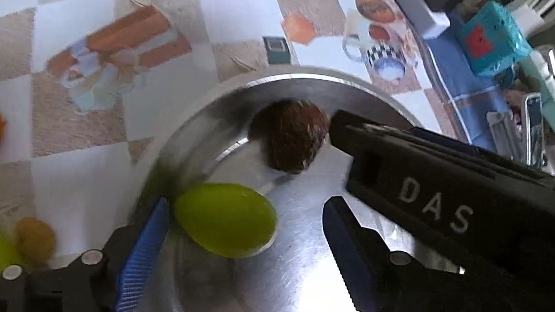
Prompt: If the photo were rotated 90 degrees clockwise, which would be further right: the brown date or the green grape at (224, 219)?
A: the green grape B: the brown date
Response: B

Prompt: In top-left-origin pixel coordinates, would checking whether the y of the green grape at (224, 219) exceeds the y of the brown date return true?
A: no B: yes
Response: B

